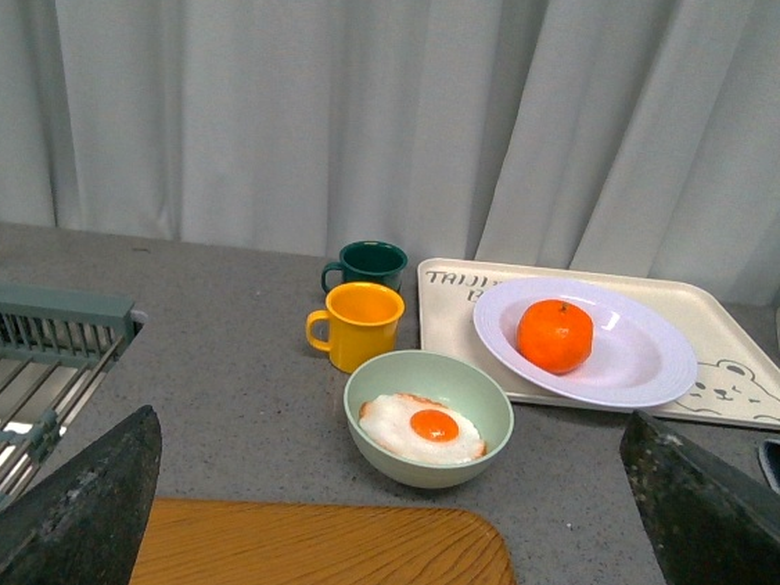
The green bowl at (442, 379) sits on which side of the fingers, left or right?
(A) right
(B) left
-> A
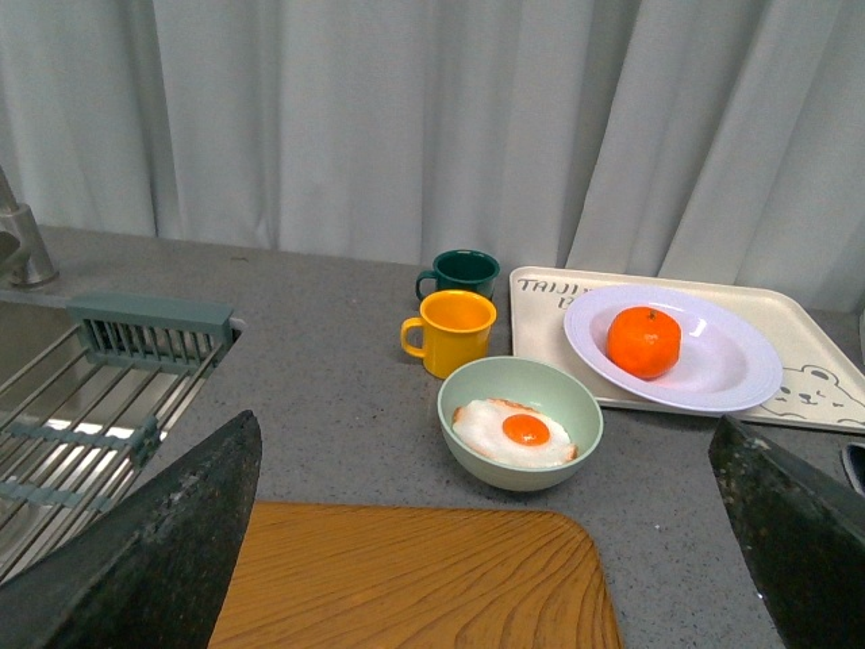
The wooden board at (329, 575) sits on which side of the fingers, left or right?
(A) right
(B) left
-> B
